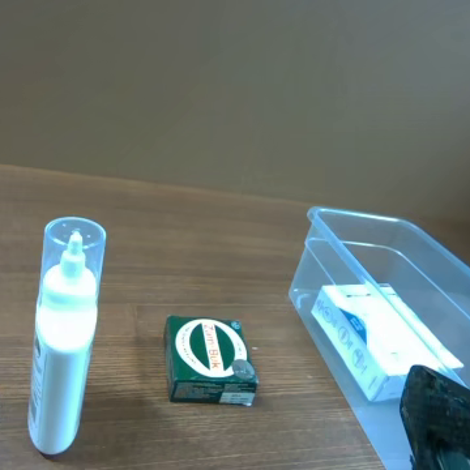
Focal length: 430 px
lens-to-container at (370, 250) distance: 44.9cm
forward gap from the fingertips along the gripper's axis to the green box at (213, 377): 15.4cm
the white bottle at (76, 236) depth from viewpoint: 20.3cm
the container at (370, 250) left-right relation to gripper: right
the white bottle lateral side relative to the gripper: left
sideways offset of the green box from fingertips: right: 0.9cm
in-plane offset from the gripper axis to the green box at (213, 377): right: 0.9cm and down: 14.9cm
